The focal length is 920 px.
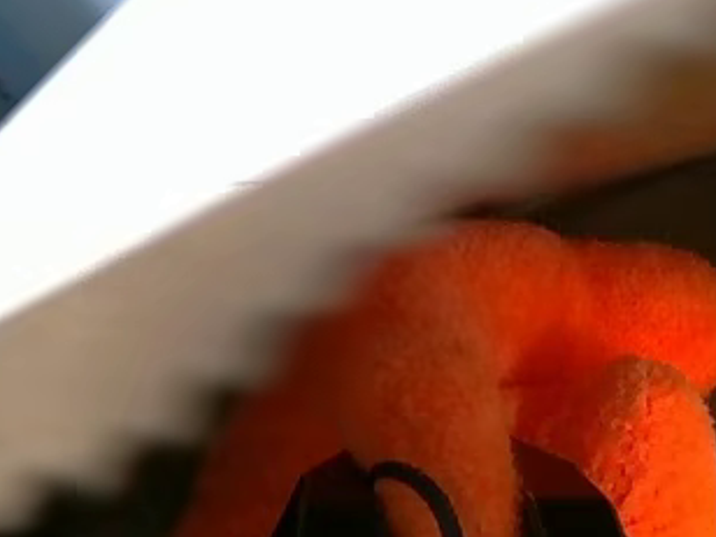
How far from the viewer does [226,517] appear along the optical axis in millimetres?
101

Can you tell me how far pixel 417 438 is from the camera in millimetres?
80

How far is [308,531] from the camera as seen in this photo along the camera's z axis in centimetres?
7.3

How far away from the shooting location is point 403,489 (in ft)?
0.250

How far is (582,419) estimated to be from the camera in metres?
0.096

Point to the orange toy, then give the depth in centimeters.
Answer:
(491,426), 8.3 centimeters

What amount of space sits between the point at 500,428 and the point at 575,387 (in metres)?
0.021

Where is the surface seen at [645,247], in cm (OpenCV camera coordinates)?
(3.8, -0.3, 12.1)

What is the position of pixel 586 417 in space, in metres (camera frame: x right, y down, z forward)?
(0.024, 0.016, 0.096)

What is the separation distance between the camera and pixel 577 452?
9.3cm

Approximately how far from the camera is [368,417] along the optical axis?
8.6cm

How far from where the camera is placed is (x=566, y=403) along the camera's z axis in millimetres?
99
